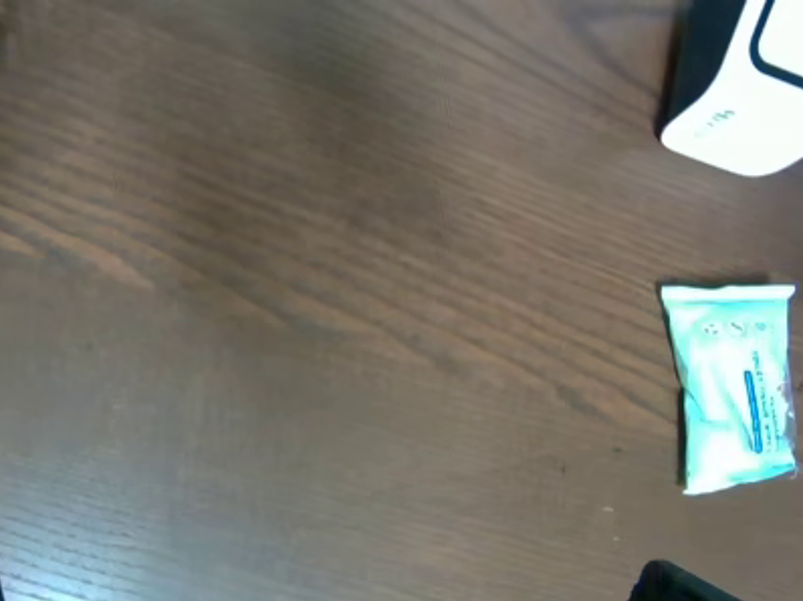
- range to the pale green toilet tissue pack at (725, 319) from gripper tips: 43.6 cm
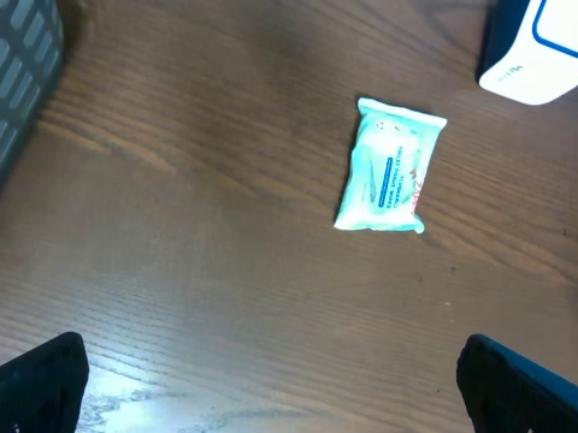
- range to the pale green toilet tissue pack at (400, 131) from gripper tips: 31.9 cm
